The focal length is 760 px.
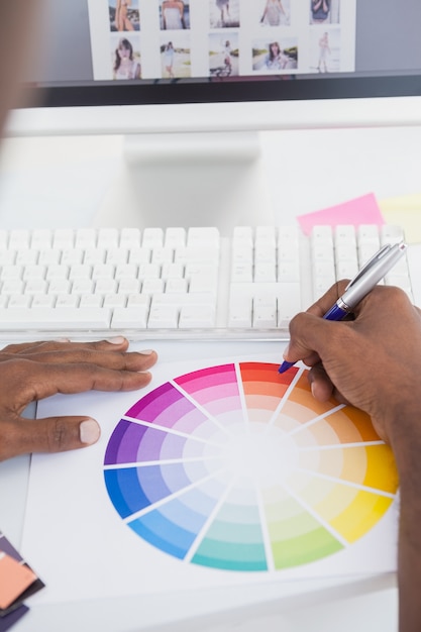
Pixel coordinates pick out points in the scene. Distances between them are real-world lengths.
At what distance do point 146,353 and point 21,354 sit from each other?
10cm

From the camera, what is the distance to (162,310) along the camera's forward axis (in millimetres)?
680

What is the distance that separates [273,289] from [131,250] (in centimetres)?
14

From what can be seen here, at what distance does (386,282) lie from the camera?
69 cm

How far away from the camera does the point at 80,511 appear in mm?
515

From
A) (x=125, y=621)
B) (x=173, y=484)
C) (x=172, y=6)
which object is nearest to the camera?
(x=125, y=621)

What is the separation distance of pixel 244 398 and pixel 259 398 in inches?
0.5

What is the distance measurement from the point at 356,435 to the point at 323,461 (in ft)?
0.13

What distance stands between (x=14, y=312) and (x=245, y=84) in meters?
0.32

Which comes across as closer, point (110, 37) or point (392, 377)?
point (392, 377)

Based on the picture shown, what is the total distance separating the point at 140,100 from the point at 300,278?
0.25 meters

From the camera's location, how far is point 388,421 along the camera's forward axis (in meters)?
0.54

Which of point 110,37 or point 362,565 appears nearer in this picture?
point 362,565

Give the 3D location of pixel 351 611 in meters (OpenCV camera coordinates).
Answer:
(0.10, 0.20, 0.52)

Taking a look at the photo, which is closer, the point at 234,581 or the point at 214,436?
the point at 234,581

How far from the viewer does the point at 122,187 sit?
87 centimetres

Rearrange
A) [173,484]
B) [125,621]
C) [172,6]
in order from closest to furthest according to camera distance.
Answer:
[125,621], [173,484], [172,6]

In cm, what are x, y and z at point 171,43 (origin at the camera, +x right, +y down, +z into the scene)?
(-4, -27, 75)

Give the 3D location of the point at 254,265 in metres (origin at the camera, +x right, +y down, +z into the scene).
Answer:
(0.04, -0.05, 0.72)

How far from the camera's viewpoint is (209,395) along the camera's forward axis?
609 mm

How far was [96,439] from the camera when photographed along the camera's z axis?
1.88 ft

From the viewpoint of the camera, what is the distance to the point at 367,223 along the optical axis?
31.3 inches

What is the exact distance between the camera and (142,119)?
0.79 m
